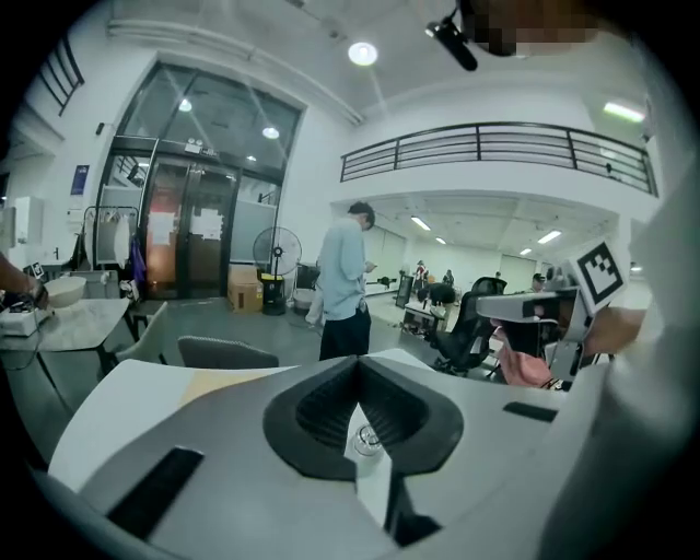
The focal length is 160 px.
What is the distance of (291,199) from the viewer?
2986mm

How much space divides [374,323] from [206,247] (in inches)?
132.87

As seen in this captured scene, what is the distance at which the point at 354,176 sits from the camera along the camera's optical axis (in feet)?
11.202

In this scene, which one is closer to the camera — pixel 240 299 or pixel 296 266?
pixel 240 299

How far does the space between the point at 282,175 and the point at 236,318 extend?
2.868 m

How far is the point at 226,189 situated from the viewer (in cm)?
232.2

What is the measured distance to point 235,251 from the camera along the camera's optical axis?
2.712m

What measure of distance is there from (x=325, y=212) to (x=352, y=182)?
91.0 centimetres

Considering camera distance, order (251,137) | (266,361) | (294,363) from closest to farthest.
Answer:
(266,361) < (294,363) < (251,137)

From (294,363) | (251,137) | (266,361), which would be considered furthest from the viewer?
(251,137)

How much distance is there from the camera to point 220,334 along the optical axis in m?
1.713

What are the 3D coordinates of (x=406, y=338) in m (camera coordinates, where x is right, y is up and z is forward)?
(0.867, -1.026, 2.568)

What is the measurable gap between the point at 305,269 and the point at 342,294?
2.175 metres

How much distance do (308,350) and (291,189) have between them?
289.8 centimetres

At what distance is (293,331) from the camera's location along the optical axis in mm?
2252

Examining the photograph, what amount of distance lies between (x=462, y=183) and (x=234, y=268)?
156.04 inches

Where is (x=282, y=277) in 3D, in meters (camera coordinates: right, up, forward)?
(-1.348, -0.015, 3.002)

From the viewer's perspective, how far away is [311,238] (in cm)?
346.5

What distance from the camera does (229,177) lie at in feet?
7.477

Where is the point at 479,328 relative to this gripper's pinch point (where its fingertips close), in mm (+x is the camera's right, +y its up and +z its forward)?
(994, -363, 991)

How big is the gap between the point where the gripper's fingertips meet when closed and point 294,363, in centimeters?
191.3

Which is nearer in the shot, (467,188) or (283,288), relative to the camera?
(467,188)

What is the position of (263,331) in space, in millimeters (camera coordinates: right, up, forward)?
(-1257, -772, 2067)

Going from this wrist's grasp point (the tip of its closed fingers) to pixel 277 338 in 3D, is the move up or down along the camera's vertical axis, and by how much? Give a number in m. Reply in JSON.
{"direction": "down", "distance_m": 0.773}

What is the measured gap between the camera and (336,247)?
3.300ft

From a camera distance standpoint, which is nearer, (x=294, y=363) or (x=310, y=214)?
(x=294, y=363)

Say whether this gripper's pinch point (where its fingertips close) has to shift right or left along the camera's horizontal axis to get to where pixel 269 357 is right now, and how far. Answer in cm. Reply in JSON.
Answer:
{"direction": "left", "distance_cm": 34.1}
